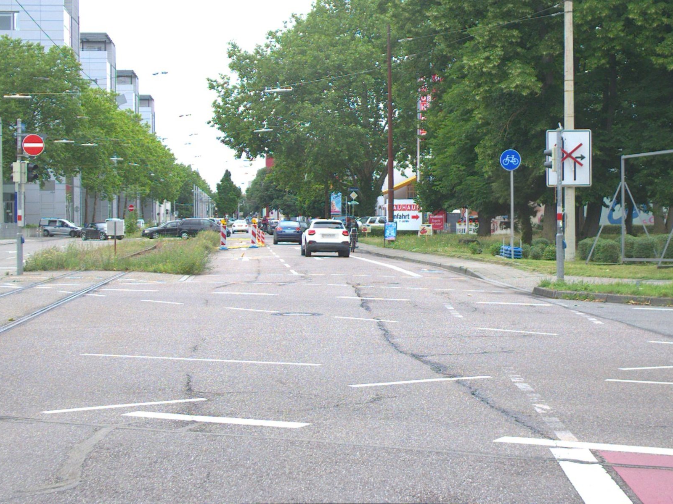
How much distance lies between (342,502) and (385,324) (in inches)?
517

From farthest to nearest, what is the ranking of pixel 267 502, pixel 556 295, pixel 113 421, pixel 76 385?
pixel 556 295 → pixel 76 385 → pixel 113 421 → pixel 267 502

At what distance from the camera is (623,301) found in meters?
26.9

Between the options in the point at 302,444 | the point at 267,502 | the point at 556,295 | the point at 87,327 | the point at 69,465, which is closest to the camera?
the point at 267,502

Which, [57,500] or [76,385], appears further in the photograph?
[76,385]

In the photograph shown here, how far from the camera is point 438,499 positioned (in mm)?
7890

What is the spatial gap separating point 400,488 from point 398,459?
98cm

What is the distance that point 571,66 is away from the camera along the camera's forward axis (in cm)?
7068

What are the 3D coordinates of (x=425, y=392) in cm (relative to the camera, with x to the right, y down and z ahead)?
(78, 123, 1271)

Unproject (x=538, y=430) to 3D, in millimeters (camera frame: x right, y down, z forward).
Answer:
(1466, 1287, 10452)

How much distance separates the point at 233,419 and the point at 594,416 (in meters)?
2.80

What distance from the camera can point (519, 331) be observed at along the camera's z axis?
19.6 m

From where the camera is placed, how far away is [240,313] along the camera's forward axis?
2337cm

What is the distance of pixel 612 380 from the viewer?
13.7 metres

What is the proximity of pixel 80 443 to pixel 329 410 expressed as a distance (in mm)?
2452

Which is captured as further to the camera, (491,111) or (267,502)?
(491,111)

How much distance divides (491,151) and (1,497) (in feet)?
177

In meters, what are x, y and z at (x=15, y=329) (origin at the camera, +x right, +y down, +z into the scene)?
(-4.46, 1.07, 20.04)

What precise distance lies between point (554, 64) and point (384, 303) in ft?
117

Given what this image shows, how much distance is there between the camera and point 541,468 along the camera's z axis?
8863 mm

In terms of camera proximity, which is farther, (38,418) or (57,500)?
(38,418)

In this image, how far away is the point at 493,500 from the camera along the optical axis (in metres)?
7.88

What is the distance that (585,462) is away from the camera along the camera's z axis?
29.6ft
